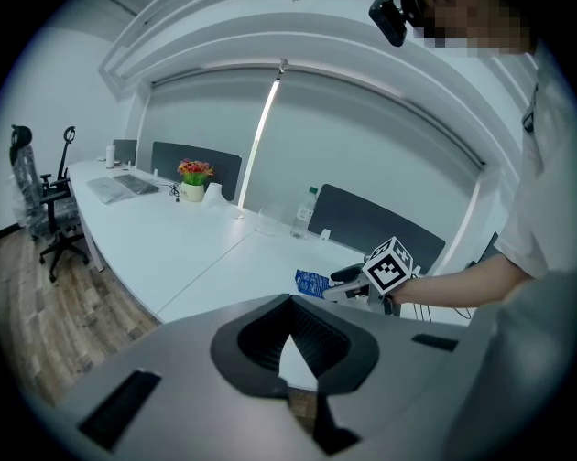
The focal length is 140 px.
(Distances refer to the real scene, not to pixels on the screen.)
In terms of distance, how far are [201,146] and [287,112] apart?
732mm

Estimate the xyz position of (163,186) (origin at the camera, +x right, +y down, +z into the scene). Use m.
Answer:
(-0.725, -0.255, 0.621)

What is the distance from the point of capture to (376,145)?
2.285 feet

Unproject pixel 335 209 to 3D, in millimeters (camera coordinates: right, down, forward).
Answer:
(212, -93, 600)

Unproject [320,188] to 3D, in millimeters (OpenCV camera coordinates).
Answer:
(205, -271, 863)

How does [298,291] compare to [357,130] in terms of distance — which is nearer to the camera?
[298,291]

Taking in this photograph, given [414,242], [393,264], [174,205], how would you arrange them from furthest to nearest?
[414,242] > [174,205] > [393,264]

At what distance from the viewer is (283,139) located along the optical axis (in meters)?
0.81

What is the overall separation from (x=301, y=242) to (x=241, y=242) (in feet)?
0.80

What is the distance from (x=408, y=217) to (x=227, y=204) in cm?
113.2

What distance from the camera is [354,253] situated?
62.6 centimetres

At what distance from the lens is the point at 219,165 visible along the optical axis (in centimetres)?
62.1

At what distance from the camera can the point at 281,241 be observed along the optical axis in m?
0.51

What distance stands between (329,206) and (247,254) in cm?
41.1

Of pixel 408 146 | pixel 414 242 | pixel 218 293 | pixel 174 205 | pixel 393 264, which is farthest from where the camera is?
pixel 408 146

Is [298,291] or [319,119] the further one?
[319,119]

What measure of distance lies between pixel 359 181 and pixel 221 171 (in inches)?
31.82

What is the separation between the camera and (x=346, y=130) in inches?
27.91

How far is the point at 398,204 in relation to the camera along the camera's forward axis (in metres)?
0.77

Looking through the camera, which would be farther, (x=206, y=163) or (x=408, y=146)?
(x=408, y=146)

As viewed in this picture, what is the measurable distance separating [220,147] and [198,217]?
2.474 ft

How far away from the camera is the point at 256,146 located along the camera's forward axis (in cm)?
85.5

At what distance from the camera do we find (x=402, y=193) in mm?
746
